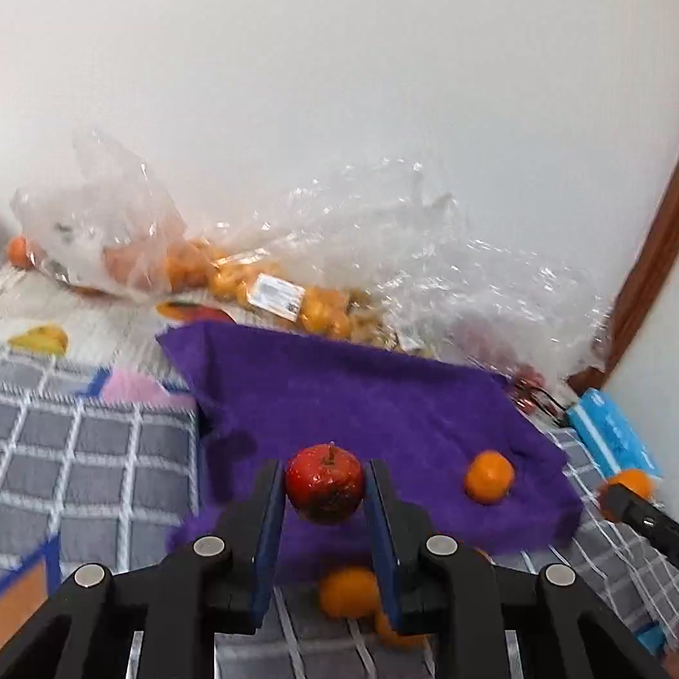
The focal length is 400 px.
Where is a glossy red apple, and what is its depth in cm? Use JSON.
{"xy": [325, 485], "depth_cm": 11.0}
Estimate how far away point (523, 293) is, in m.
0.396
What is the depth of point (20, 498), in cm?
16.8
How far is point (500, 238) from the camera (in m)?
0.528
